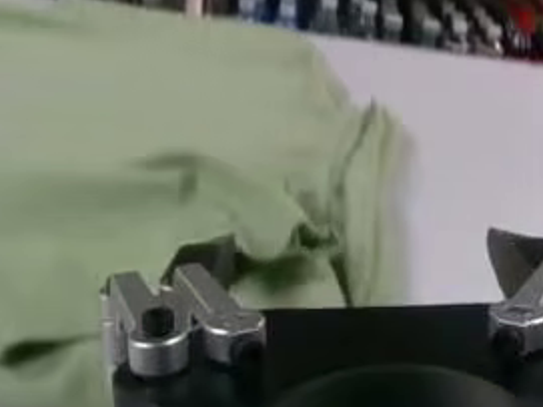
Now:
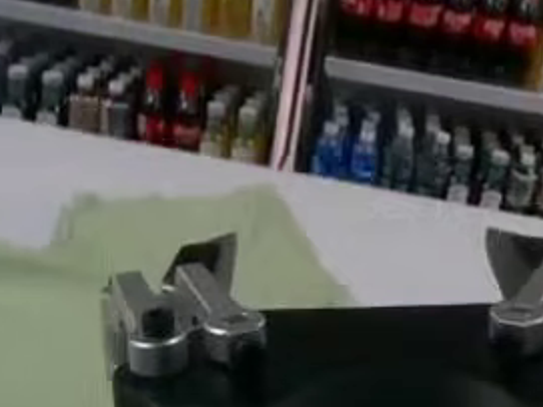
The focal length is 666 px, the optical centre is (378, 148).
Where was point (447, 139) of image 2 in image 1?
[374, 9]
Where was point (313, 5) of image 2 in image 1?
out of view
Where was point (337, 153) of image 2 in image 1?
hidden
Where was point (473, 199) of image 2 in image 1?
hidden
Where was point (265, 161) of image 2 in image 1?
hidden
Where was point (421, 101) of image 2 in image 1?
out of view
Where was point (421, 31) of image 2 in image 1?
out of view
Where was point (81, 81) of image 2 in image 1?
out of view
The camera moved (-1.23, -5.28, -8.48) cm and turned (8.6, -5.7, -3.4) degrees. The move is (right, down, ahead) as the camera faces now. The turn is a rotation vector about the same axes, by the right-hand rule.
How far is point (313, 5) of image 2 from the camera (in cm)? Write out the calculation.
Same point in image 1: out of view, so can't triangulate
Depth ~ 125.7 cm
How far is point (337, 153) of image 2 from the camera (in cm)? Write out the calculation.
Same point in image 1: hidden, so can't triangulate
Depth ~ 146.4 cm
